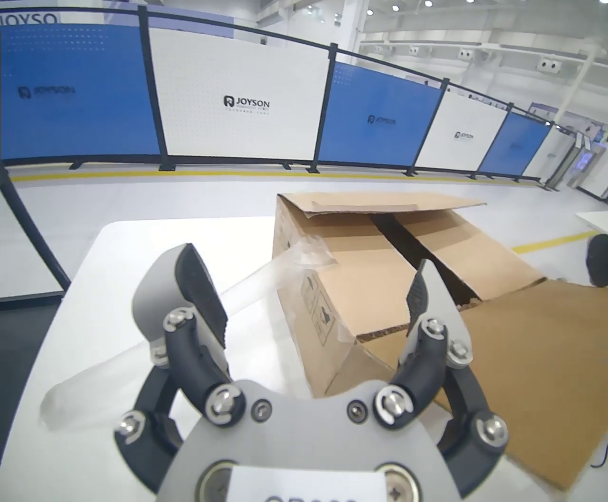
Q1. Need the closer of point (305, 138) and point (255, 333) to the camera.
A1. Point (255, 333).

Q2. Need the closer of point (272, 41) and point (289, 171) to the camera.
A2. Point (272, 41).

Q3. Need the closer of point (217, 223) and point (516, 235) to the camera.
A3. Point (217, 223).

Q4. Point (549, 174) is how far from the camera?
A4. 4.31 m.

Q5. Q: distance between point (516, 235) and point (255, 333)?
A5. 3.08 m.

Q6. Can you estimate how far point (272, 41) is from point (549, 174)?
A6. 5.84 m.

